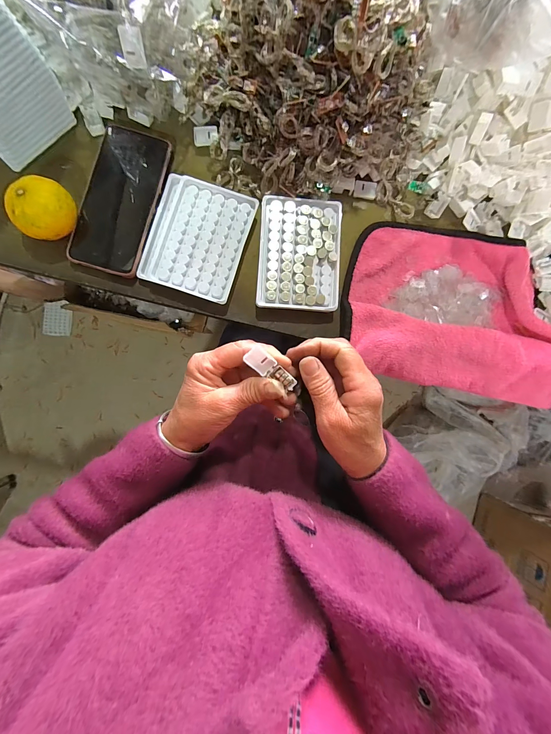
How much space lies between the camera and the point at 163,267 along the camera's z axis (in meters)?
0.333

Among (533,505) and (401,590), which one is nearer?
(401,590)

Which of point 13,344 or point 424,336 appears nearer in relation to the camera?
point 424,336

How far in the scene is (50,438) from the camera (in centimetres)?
104.1

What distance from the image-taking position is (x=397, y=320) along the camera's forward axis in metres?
0.339

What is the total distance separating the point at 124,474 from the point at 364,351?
0.927ft

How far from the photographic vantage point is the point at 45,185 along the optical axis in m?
0.299

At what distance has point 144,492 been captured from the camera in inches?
10.92

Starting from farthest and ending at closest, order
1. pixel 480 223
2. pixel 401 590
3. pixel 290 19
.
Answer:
pixel 480 223
pixel 290 19
pixel 401 590

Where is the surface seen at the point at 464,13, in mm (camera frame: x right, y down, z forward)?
(188, -352, 285)

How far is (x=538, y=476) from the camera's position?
111.0 cm

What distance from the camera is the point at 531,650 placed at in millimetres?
225

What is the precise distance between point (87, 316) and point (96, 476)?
953 millimetres

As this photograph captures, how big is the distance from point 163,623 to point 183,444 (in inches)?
5.16

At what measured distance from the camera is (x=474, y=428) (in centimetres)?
100.8

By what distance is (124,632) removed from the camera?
165 mm

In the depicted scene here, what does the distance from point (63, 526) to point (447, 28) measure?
0.631 m

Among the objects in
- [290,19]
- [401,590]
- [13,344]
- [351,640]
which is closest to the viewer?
[351,640]

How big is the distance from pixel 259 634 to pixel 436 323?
33.7cm

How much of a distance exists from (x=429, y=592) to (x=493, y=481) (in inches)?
46.15

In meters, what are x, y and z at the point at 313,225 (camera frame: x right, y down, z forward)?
(0.044, -0.166, 0.335)

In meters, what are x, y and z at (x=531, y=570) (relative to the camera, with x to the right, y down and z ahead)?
(0.777, 0.619, 0.870)

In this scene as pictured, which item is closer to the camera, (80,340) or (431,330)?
(431,330)
